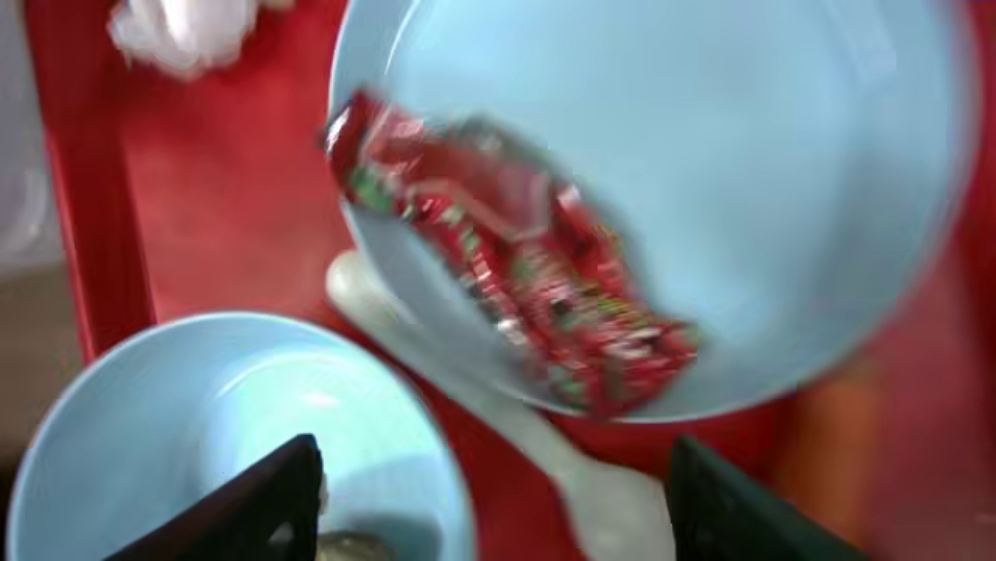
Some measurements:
> Determine whether the gripper is lined up with the white spoon to a tolerance of 1.2 inches.
A) No
B) Yes
A) No
> how much do we translate the arm in the plane normal to the approach direction to target the pale blue plate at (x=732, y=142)
A) right: 3.3 inches, up: 1.5 inches
B) right: 3.3 inches, down: 1.5 inches
C) left: 3.3 inches, down: 1.5 inches
D) left: 3.3 inches, up: 1.5 inches
A) right: 3.3 inches, up: 1.5 inches
> Would the hand remain short of the white spoon following a 0.98 inches forward move along its axis?
A) No
B) Yes
B) Yes
> Which side of the fingers is the red-and-white wrapper on, and how far over?
Right: 0.2 inches
> Approach-axis distance from fingertips to the pale blue plate, please.
A) 4.5 inches
B) 2.1 inches
A) 4.5 inches
